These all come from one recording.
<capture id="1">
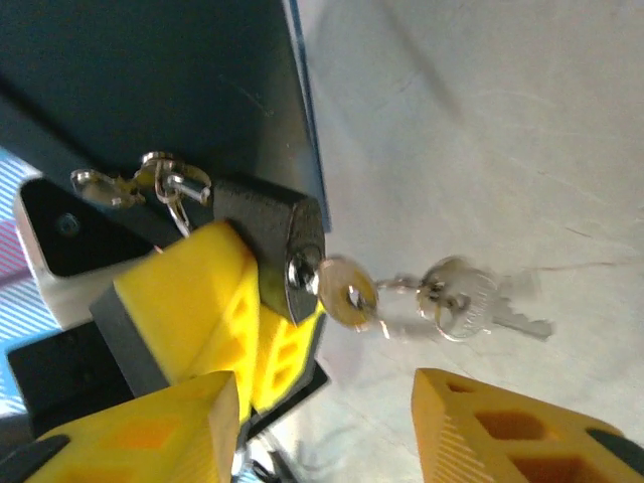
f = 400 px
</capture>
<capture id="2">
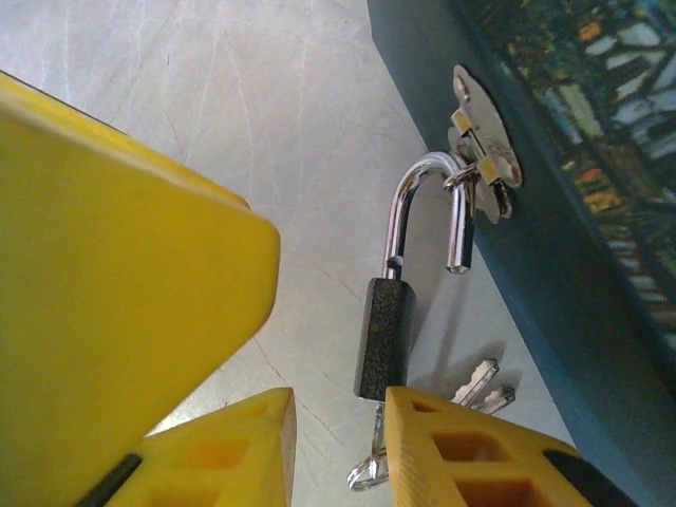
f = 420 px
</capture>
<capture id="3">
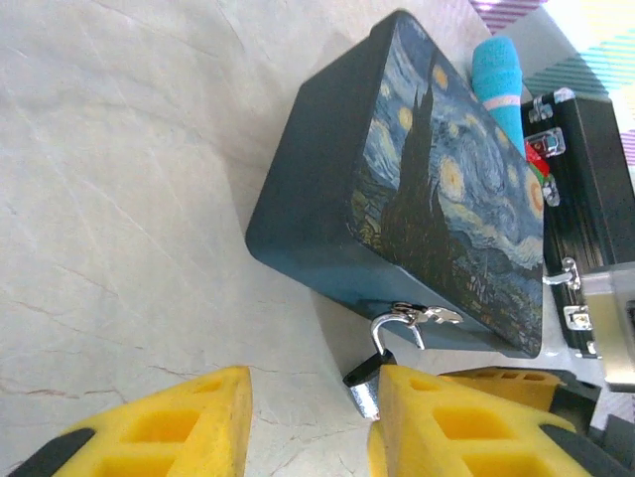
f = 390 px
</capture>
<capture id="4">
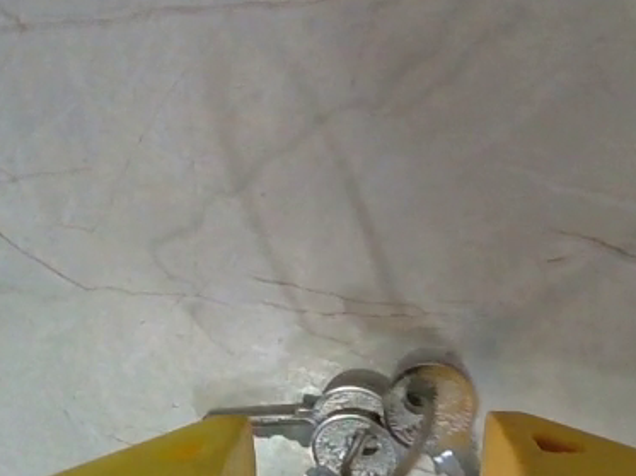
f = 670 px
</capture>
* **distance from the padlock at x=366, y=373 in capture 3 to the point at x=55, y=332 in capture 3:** 152 millimeters
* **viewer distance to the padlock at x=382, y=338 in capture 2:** 95 millimeters
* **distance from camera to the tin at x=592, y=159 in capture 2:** 51 millimeters
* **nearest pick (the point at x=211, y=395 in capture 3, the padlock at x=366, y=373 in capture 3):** the point at x=211, y=395 in capture 3
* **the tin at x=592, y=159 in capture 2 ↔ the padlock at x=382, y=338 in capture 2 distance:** 58 millimeters
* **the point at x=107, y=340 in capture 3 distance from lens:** 151 millimeters
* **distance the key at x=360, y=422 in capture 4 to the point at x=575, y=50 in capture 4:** 73 millimeters
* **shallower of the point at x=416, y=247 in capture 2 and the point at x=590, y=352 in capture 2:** the point at x=590, y=352 in capture 2
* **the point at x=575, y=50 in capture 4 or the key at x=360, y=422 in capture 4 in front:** the point at x=575, y=50 in capture 4
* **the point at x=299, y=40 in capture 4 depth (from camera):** 110 millimeters
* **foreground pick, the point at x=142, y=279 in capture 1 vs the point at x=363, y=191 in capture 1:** the point at x=142, y=279 in capture 1
